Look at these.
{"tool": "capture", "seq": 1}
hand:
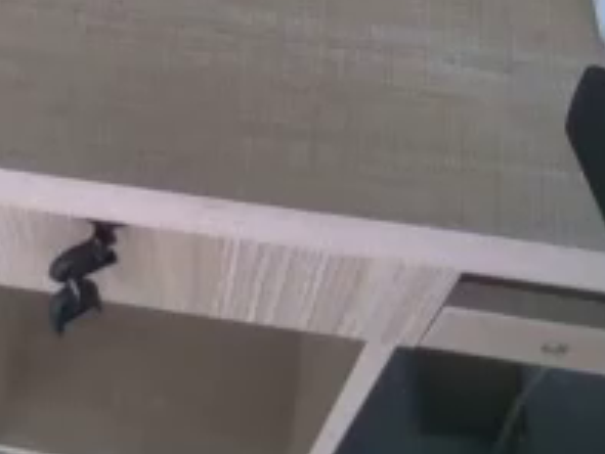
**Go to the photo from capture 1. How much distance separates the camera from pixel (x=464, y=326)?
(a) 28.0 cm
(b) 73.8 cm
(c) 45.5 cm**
c

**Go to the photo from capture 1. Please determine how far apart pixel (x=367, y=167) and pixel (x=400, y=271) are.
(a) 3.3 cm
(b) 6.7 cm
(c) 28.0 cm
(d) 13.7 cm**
b

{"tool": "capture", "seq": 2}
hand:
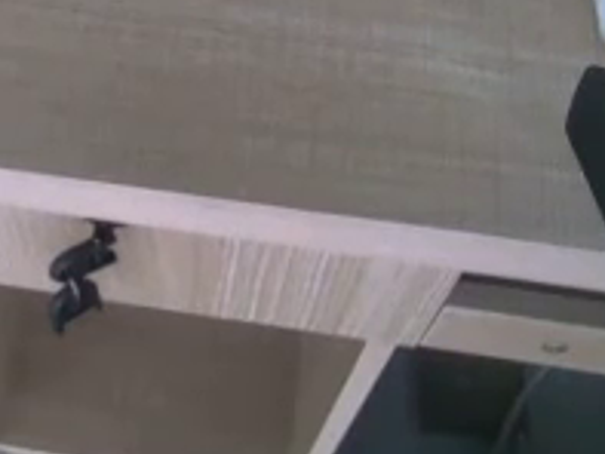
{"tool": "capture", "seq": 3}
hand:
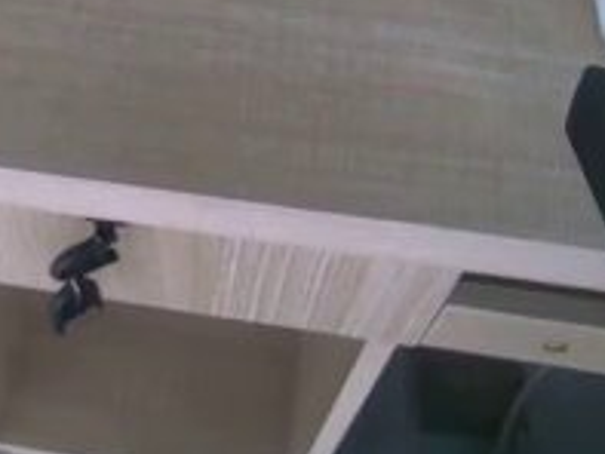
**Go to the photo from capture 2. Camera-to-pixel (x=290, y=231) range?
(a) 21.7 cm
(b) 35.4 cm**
b

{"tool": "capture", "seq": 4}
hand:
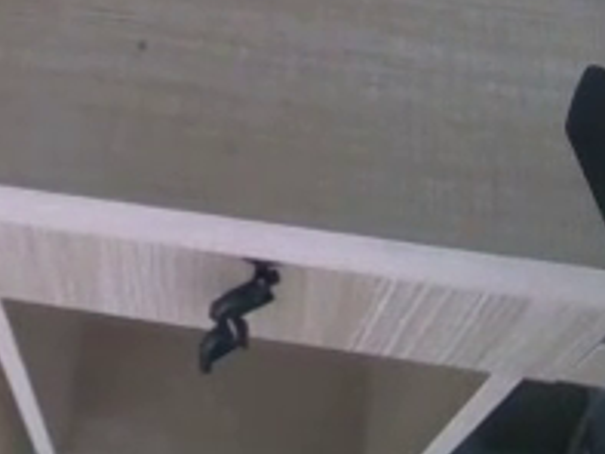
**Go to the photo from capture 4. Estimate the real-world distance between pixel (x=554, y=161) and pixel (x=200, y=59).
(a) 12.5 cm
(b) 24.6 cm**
a

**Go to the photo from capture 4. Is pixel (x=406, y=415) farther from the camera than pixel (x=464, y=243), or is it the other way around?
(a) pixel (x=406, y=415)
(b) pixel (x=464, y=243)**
a

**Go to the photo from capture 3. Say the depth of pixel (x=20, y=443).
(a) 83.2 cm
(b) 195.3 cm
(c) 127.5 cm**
a

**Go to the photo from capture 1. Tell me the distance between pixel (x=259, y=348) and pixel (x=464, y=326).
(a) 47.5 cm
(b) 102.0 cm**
a

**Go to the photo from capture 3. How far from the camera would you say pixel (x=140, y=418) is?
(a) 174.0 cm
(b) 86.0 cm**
b

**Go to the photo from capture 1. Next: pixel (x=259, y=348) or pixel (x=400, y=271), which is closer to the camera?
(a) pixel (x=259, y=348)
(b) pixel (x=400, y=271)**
b

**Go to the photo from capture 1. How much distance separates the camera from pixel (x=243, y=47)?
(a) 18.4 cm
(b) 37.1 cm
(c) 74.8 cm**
b

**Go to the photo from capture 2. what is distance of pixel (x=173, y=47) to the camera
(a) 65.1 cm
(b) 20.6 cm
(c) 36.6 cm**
c

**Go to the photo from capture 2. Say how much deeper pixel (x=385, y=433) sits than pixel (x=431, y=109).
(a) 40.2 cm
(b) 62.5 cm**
b

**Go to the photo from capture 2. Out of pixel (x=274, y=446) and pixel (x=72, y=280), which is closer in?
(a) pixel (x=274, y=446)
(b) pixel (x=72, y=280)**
b

